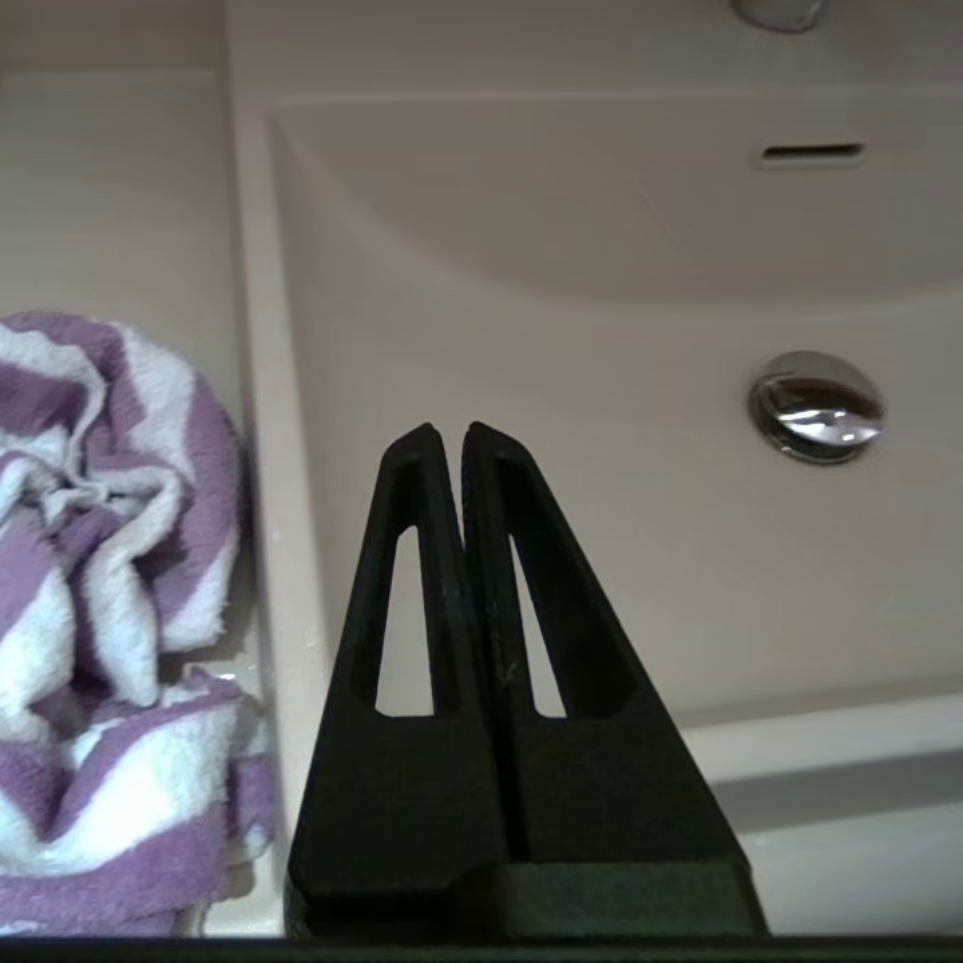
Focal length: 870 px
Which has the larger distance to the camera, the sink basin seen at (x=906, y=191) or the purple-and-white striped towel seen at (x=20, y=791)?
The sink basin
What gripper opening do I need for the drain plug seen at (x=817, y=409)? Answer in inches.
2.6 in
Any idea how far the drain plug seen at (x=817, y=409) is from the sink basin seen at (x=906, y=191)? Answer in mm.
143 mm
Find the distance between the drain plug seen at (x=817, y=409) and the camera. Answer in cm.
44.2 cm
